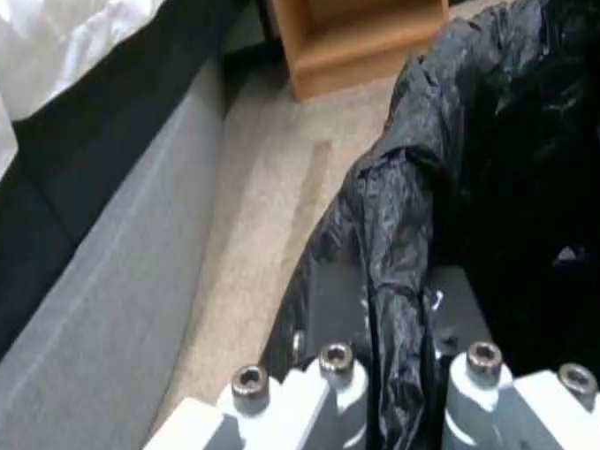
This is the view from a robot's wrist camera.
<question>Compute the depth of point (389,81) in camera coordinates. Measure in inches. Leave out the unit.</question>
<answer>41.1</answer>
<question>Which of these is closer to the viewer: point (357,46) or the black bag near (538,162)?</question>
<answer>black bag near (538,162)</answer>
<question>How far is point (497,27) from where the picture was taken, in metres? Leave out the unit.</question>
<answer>0.153</answer>
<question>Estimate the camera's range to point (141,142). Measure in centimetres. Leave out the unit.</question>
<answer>68.2</answer>
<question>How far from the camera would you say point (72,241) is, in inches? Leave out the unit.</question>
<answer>20.9</answer>
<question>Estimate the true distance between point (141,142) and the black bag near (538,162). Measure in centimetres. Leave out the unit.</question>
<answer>61.9</answer>
